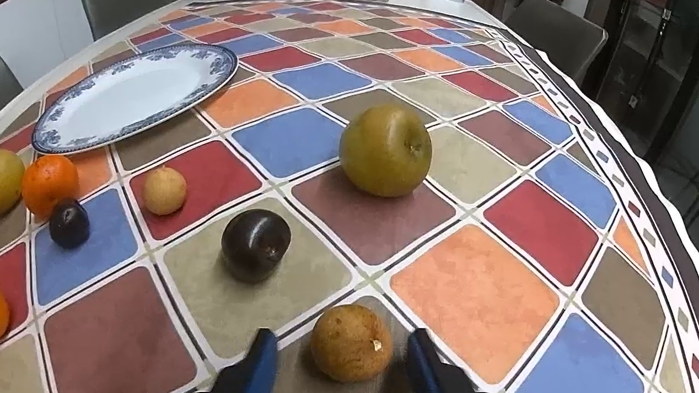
Input: For a viewer looking at a mirror reflection of this photo, which item sits on the left-hand side, the green-brown pear at 386,150 or the small tan fruit at 165,191?
Output: The green-brown pear
Input: Turn this picture upside down. Is the small brown fruit at 350,343 then on the right or left of the small tan fruit at 165,191?
Output: Left
Input: With two side-by-side cameras at this spot, which would have the smaller pixel offset between views: the small brown fruit at 350,343 or the green-brown pear at 386,150?
Output: The green-brown pear
